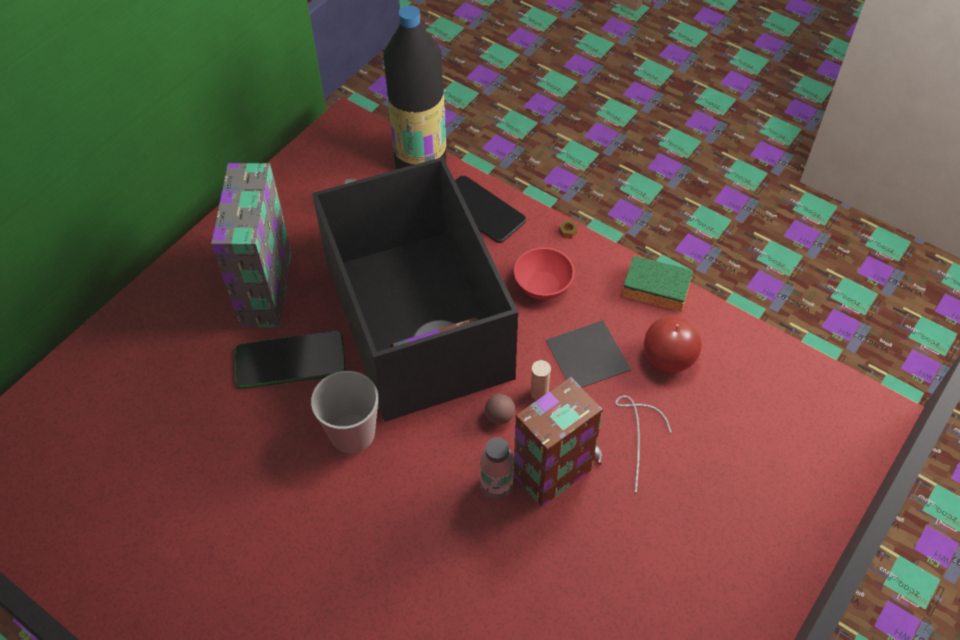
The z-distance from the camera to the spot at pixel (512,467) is 1.36 m.
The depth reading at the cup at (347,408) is 1.47 m.
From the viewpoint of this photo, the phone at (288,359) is 1.53 m away.
